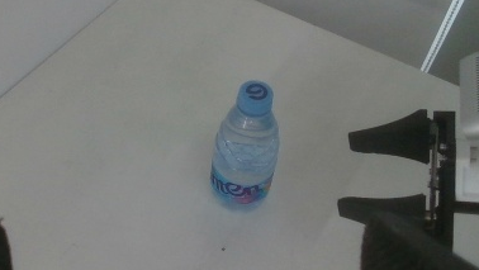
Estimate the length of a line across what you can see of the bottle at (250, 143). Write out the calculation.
Actual span ≈ 6.1 cm
Opposite edges: (215, 138), (278, 147)
Span in pixels = √((278 − 215)² + (147 − 138)²) = 64 px
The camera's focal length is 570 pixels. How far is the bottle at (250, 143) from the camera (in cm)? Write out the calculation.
Distance from the camera = focal length × actual span / span in pixels = 570 × 6.1 / 64 = 54.3 cm
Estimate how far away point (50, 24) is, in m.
0.73
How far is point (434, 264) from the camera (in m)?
0.09
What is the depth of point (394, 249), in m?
0.10
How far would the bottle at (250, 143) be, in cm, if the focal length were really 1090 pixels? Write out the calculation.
Distance from the camera = focal length × actual span / span in pixels = 1090 × 6.1 / 64 = 103.9 cm
